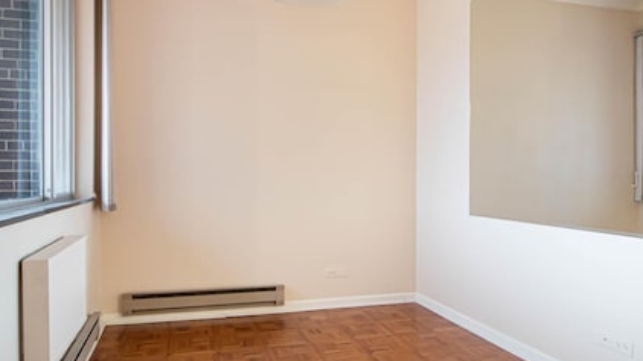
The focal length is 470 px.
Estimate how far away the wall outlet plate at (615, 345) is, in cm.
250.5
